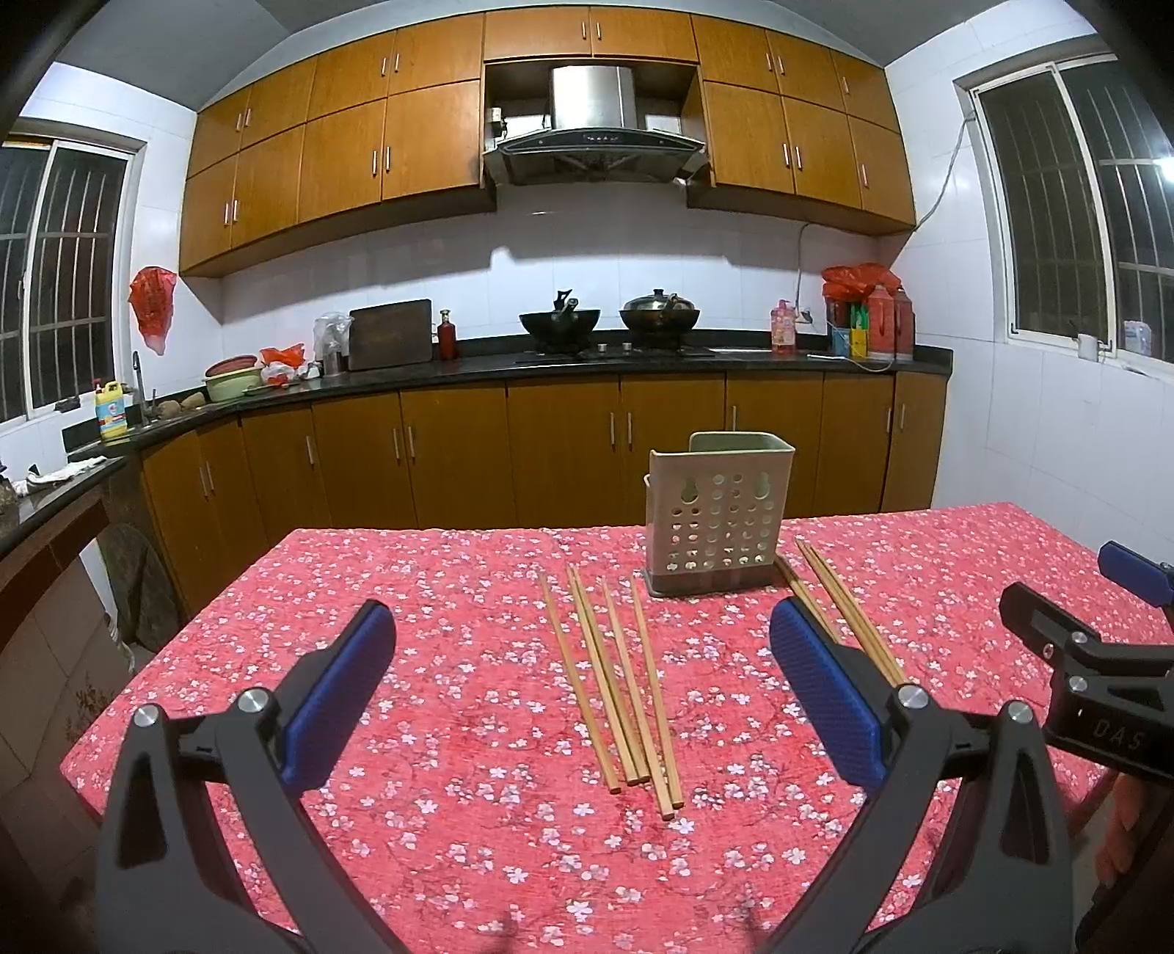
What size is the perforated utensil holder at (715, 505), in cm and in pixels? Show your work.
Actual size ≈ 15.7 cm
Edge pixels: (719, 432), (719, 591)
Size in the image = 591 − 432 = 159 px
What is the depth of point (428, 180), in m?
1.400
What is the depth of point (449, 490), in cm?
158.1
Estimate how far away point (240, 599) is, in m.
0.387
